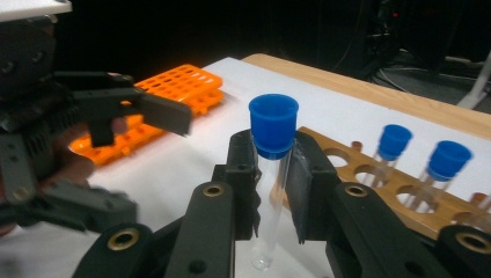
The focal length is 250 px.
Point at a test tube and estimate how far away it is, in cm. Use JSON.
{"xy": [396, 136], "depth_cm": 14.9}
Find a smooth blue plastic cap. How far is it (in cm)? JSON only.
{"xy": [451, 156], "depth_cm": 13.1}
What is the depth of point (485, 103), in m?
1.348
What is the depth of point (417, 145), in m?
0.313
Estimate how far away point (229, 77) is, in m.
0.541
